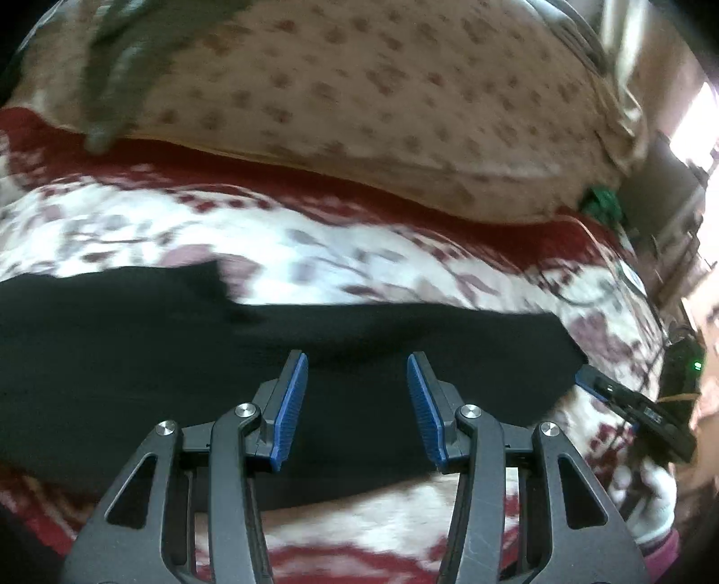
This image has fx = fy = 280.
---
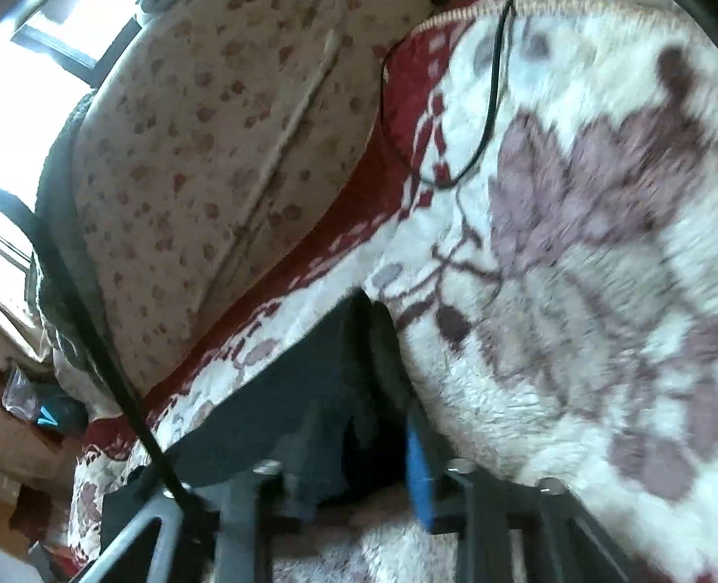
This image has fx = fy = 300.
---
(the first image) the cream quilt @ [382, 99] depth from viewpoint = 33.8 cm
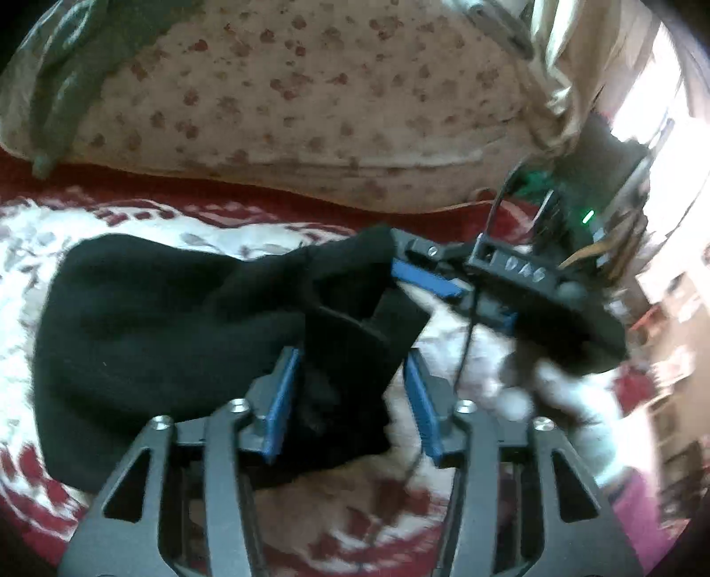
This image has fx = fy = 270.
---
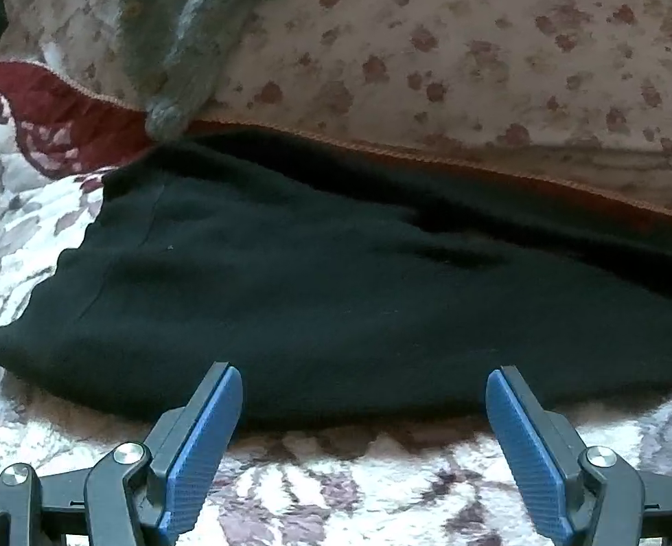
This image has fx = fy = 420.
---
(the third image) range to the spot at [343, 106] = 38.5 cm
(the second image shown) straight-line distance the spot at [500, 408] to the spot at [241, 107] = 47.5 cm
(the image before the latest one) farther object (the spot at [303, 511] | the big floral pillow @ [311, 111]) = The big floral pillow @ [311, 111]
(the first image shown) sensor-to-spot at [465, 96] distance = 36.9 cm
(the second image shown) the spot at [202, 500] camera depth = 5.6 cm
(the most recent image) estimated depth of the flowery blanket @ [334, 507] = 15.2 cm
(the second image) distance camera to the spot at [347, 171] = 35.7 cm
